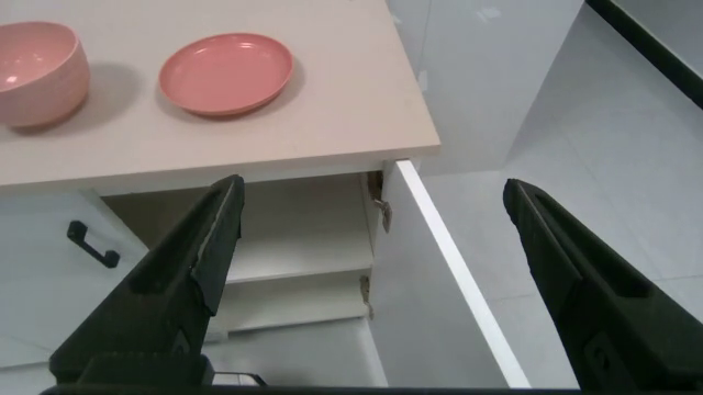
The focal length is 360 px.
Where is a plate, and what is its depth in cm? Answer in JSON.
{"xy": [227, 72], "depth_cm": 48.4}
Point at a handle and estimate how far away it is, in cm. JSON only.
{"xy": [77, 232], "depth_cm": 44.9}
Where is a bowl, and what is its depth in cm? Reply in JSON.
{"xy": [35, 105], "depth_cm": 37.3}
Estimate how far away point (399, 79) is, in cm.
48.9
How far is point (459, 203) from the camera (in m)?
1.305
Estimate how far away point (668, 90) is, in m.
1.676
